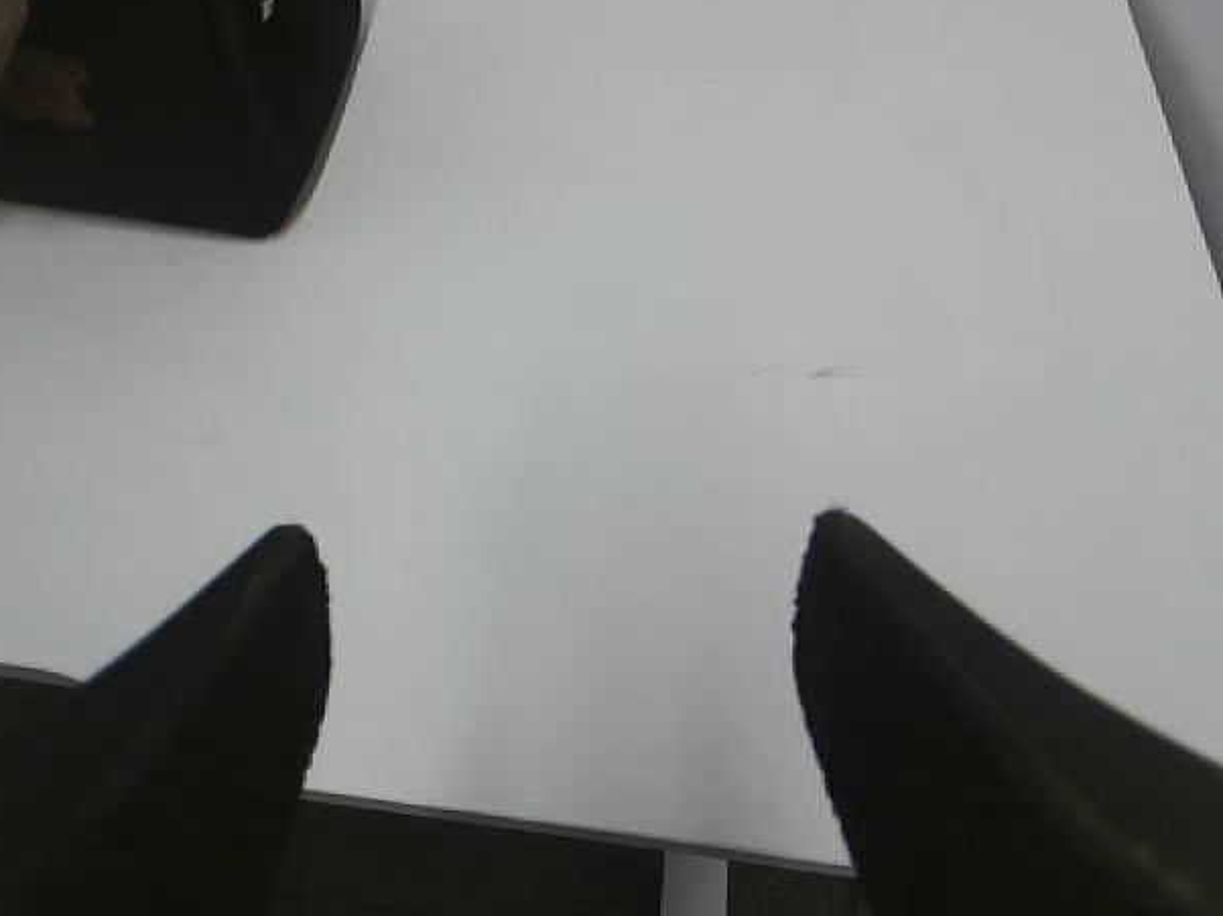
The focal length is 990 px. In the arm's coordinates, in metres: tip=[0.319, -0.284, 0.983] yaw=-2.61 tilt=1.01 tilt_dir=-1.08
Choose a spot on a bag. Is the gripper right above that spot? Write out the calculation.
Bag: at (167, 86)
Going straight down, the gripper lands at: (515, 885)
Offset right in the picture: about -0.132 m
Offset up in the picture: about 0.254 m
Picture right, in the arm's axes = (cos(yaw), sin(yaw)) = (cos(-2.61), sin(-2.61)) = (-0.862, -0.507)
Picture up, in the arm's axes = (-sin(yaw), cos(yaw)) = (0.507, -0.862)
Move = offset right * picture right + offset up * picture up = -0.132 * (-0.862, -0.507) + 0.254 * (0.507, -0.862) = (0.243, -0.152) m
Goal = tip + move = (0.319, -0.284) + (0.243, -0.152) = (0.562, -0.436) m
Distance to move = sqrt(0.243^2 + (-0.152)^2) = 0.287 m
Lined up (within 0.02 m)? 0.287 >= 0.02, so no
